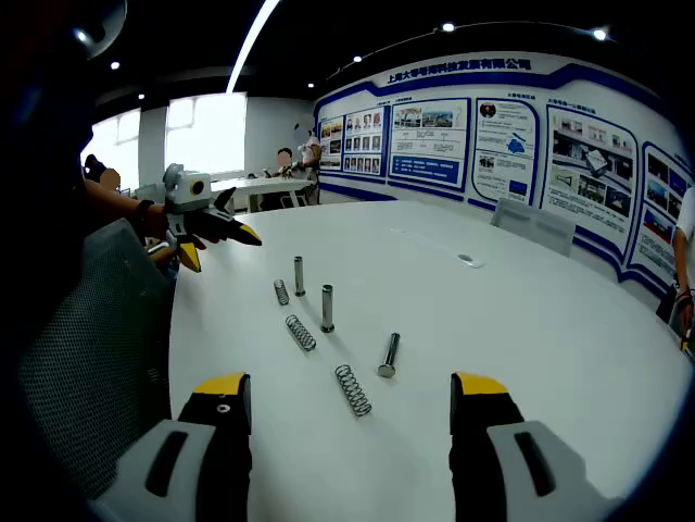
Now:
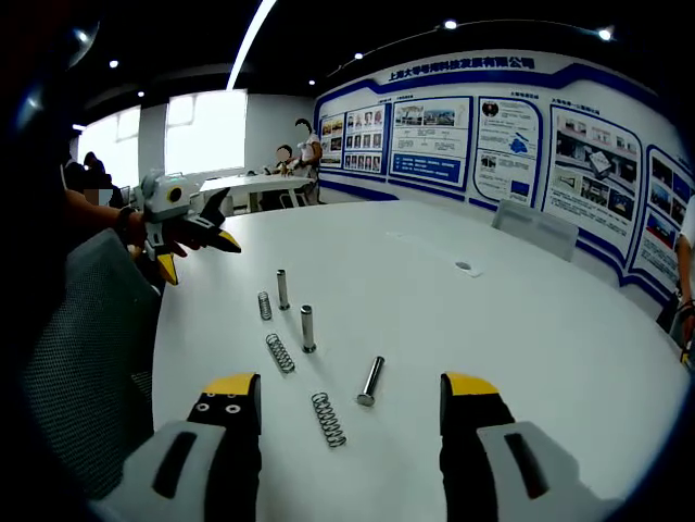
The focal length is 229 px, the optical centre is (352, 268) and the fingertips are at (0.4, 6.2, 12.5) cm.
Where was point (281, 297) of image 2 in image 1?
[298, 283]
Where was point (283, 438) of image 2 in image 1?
[302, 416]
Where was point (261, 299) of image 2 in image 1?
[277, 286]
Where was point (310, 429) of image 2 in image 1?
[333, 401]
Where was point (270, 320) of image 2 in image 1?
[288, 304]
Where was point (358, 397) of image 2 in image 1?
[380, 368]
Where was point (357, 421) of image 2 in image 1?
[379, 392]
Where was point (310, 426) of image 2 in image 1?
[333, 398]
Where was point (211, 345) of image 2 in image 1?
[229, 329]
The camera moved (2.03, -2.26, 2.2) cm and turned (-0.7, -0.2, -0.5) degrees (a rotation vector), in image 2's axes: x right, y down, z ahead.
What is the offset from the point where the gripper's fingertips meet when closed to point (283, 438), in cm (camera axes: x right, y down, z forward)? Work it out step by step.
In image 1: (302, 416)
Lens distortion: too large to triangulate
Depth ≈ 14.8 cm
Right of the camera ≈ -5.7 cm
Down from the camera ≈ 14.4 cm
Offset = (right, down, depth) - fingertips = (-5.7, 14.4, 14.8) - (0.4, 6.2, 12.5) = (-6.1, 8.2, 2.3) cm
If I closed now, would that point be between the fingertips? no
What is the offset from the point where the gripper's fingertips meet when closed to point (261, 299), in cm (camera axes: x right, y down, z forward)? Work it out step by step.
In image 1: (277, 286)
Lens distortion: too large to triangulate
Depth ≈ 30.6 cm
Right of the camera ≈ -12.9 cm
Down from the camera ≈ 4.4 cm
Offset = (right, down, depth) - fingertips = (-12.9, 4.4, 30.6) - (0.4, 6.2, 12.5) = (-13.3, -1.8, 18.1) cm
If I closed now, would that point be between the fingertips? no
